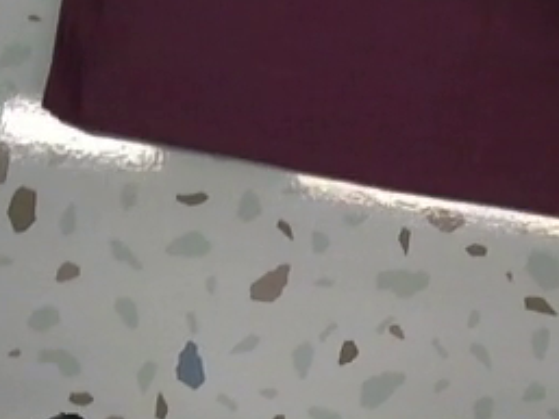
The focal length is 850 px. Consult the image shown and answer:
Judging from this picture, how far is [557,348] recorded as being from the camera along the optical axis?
15.99 inches

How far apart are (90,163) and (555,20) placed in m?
0.23

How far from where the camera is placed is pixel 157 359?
0.40 m

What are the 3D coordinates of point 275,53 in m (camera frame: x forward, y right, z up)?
(0.406, -0.001, 0.072)

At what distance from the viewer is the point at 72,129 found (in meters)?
0.40

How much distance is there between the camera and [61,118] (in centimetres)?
40.1

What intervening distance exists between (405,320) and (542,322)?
7.0cm

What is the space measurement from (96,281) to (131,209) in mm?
36

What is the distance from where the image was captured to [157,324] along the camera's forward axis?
398 millimetres

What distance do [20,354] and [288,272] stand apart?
0.413 ft

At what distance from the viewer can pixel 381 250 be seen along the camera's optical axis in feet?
1.33

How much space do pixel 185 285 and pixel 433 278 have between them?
118 mm

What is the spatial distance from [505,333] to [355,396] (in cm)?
8.0

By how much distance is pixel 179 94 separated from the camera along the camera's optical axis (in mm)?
402

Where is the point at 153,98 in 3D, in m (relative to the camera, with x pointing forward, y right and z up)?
(0.401, -0.056, 0.049)

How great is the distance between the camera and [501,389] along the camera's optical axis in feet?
1.32

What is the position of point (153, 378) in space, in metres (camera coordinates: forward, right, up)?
(0.396, -0.058, -0.079)

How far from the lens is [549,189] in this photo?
1.334ft
